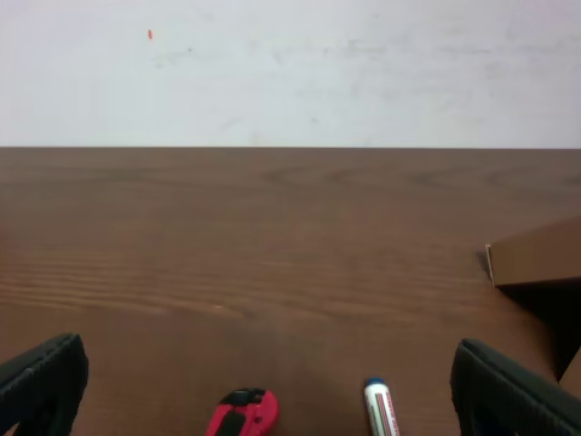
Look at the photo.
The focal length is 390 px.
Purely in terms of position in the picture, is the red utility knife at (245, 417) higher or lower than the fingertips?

lower

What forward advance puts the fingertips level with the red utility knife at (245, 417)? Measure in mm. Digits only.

92

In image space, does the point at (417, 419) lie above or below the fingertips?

below

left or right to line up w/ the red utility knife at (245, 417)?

left

